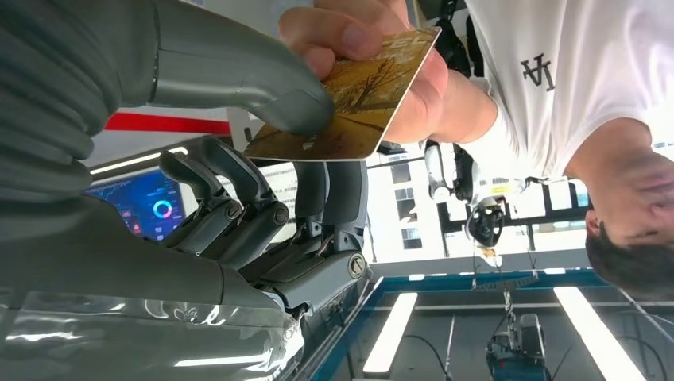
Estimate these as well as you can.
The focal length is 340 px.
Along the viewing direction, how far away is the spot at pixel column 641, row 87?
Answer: 20.1 in
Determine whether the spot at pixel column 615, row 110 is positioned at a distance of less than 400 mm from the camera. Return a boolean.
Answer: false
